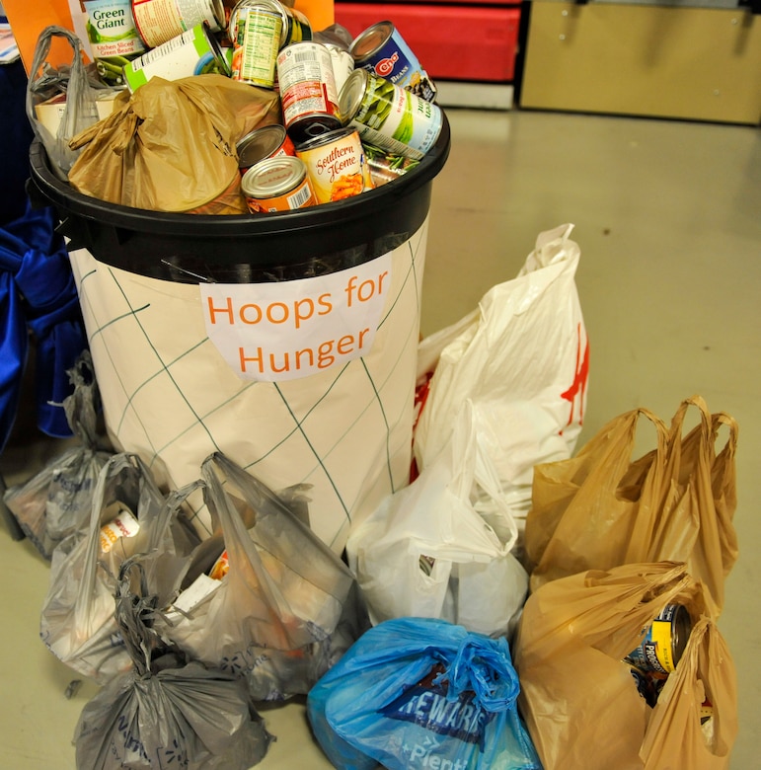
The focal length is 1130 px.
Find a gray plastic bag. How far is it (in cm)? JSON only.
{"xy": [263, 590], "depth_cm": 142.2}
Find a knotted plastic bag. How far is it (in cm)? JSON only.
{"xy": [514, 372], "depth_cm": 166.7}
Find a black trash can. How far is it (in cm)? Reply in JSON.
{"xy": [269, 302], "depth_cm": 127.6}
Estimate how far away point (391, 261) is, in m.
1.34
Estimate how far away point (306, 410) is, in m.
1.40
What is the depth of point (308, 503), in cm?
150.8
